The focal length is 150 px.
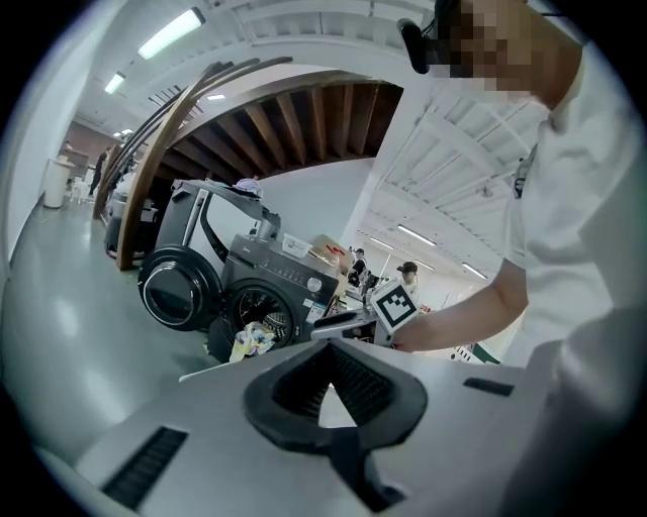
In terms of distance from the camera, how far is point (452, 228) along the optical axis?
250.6 cm

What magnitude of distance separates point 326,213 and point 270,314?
1.509 meters

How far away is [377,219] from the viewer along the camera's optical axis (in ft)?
13.532

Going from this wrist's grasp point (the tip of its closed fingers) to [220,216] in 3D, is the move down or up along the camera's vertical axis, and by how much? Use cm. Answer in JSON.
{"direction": "up", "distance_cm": 33.2}

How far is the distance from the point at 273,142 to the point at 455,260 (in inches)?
204.71

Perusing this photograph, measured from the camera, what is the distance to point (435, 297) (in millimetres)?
4370

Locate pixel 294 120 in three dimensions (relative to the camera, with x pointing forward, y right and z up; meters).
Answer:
(1.183, -0.290, 1.383)

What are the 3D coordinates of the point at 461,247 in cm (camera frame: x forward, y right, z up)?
(303.1, 341.3, 30.2)

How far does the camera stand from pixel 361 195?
6.892 ft

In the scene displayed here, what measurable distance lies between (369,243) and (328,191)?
3191 millimetres

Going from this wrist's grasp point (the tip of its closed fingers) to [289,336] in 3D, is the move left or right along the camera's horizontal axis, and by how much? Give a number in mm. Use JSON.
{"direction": "left", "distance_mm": 183}

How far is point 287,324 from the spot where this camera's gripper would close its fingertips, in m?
0.694

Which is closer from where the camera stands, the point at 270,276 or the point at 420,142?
the point at 270,276

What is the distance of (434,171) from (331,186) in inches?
58.44

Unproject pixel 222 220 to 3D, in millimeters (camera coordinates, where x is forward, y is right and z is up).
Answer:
(860, -649, 253)

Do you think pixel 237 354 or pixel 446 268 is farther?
pixel 446 268

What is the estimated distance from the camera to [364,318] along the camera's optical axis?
0.820 feet

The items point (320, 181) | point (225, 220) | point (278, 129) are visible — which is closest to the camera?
point (225, 220)

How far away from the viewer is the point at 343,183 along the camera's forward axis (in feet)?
6.734

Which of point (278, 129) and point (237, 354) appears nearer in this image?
point (237, 354)

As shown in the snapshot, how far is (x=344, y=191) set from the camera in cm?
206.6

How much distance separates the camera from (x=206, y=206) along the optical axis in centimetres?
80.9

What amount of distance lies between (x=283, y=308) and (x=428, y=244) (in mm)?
4516

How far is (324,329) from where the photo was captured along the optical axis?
0.855 ft

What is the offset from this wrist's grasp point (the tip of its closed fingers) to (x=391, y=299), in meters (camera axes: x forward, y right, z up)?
(0.116, 0.099, -0.009)

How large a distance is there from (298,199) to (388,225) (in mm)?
2870

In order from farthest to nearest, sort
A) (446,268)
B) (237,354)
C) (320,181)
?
(446,268), (320,181), (237,354)
